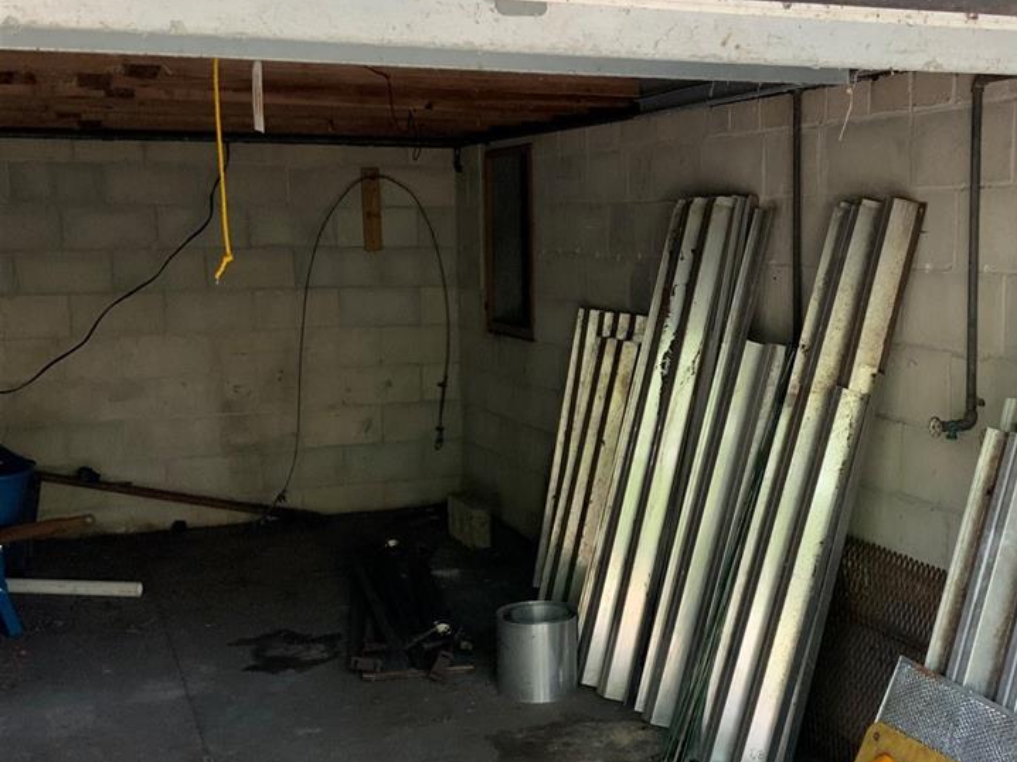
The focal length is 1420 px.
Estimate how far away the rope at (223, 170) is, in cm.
209.8
